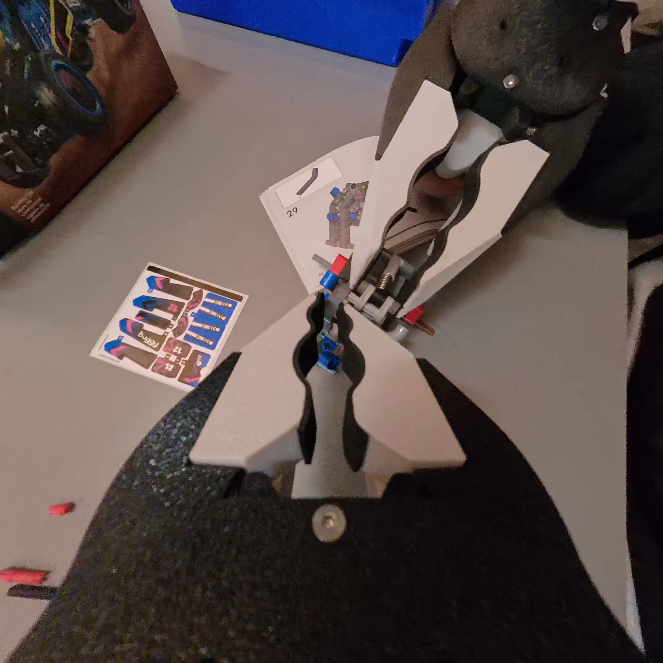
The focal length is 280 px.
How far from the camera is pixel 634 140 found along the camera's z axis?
192mm

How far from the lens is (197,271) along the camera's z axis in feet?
0.710

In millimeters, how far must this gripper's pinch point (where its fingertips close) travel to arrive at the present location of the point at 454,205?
160

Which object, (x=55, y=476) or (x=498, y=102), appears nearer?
(x=498, y=102)

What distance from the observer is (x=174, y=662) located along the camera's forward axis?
36mm

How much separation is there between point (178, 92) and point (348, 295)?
0.302 metres

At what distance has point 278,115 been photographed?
27.0 centimetres

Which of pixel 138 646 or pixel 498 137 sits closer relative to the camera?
pixel 138 646

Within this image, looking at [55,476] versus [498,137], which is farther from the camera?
[55,476]

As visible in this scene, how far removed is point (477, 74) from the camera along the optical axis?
0.125m

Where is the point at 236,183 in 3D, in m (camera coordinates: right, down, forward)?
(-0.083, -0.130, 0.244)

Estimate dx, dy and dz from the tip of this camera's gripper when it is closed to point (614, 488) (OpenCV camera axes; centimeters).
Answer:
(17.6, 11.2, 2.1)

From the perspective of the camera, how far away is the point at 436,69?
128 millimetres

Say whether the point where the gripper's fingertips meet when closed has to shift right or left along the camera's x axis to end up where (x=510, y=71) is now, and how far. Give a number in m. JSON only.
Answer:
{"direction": "right", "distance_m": 0.080}

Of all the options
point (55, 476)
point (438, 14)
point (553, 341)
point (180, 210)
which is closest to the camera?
point (438, 14)

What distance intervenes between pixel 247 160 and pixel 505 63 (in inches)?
8.01

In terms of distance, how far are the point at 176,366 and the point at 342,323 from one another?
13.6 cm

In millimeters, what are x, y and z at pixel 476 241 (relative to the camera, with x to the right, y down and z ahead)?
(71, -44, 138)

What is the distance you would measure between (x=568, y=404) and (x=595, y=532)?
75mm

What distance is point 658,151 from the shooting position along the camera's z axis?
189 millimetres

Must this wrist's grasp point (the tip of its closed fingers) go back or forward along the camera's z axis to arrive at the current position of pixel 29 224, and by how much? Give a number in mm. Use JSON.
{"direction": "forward", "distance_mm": 63}

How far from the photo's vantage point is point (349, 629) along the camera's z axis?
1.53 inches

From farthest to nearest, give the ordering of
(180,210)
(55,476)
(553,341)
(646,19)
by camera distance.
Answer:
(646,19), (180,210), (553,341), (55,476)

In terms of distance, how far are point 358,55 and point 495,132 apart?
0.248 meters

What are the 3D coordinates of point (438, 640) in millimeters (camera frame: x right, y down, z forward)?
(15, 42, 38)

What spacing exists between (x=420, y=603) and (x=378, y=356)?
0.064 meters

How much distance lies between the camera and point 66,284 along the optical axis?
21.1 centimetres
